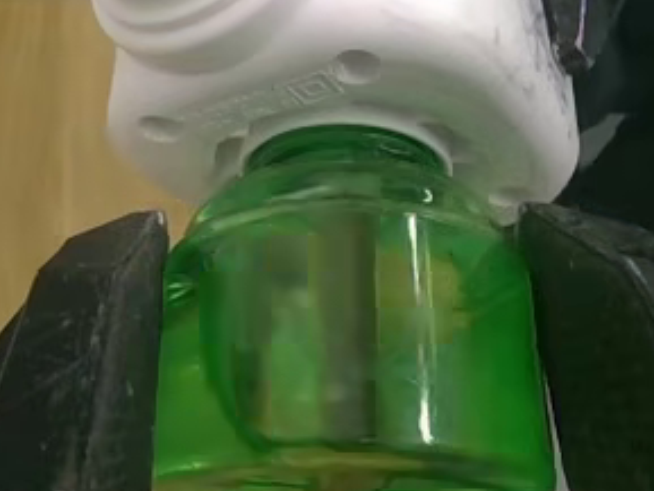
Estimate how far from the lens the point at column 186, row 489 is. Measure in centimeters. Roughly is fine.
10
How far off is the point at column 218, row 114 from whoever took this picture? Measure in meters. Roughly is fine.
0.10
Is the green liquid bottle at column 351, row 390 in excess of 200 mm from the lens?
Nope
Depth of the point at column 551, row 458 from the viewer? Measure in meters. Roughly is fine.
0.09
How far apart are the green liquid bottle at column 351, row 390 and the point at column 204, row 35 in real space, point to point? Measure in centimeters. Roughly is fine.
4
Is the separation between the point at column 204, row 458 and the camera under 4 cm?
Nope
